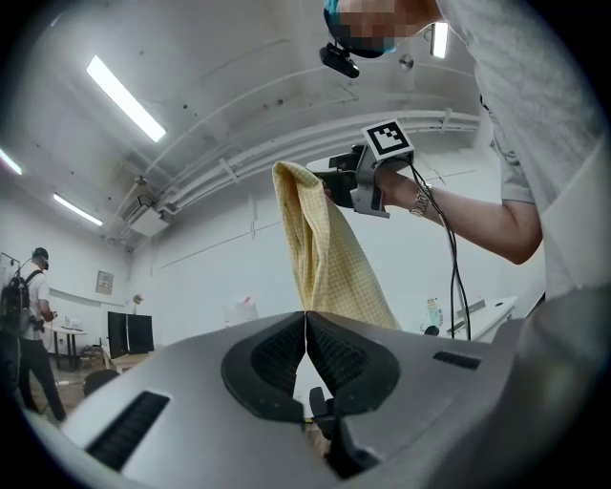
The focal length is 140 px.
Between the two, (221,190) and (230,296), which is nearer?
(230,296)

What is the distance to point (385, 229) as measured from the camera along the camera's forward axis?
132.7cm

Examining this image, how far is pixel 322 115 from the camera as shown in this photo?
158.4 cm

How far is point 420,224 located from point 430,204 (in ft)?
4.776

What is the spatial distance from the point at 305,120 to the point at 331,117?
392 millimetres

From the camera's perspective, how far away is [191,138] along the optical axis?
65.09 inches

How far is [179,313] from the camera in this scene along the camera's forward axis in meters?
1.636

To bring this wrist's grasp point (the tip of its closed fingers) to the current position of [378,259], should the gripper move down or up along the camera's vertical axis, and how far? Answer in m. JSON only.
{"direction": "down", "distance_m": 0.109}

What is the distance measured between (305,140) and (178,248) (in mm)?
2722

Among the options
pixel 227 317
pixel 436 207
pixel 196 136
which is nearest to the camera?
pixel 436 207

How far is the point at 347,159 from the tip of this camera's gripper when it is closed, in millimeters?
235

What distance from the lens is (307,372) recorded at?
1045 millimetres

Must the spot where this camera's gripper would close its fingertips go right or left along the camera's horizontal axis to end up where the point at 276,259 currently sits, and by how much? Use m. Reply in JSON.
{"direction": "left", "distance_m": 0.308}

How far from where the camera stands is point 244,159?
1431 millimetres

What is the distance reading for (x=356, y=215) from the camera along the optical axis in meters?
1.464

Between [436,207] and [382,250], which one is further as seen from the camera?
[382,250]

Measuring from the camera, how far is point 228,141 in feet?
5.222

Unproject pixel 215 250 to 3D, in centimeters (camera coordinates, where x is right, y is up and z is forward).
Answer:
(-124.0, -12.3, 182.1)

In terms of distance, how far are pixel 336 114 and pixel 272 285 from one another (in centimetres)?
237.1

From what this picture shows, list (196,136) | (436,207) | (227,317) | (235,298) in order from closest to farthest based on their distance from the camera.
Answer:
(436,207)
(227,317)
(235,298)
(196,136)

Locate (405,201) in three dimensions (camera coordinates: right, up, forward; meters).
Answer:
(0.169, 0.067, 0.208)

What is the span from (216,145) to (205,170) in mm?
523

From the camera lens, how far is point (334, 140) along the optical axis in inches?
56.43

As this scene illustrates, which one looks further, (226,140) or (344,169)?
(226,140)

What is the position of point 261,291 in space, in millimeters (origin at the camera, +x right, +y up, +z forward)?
(-454, -526, 1436)

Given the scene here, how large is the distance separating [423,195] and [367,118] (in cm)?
166.9

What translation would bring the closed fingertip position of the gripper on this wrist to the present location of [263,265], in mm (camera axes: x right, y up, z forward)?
(-463, -202, 1433)
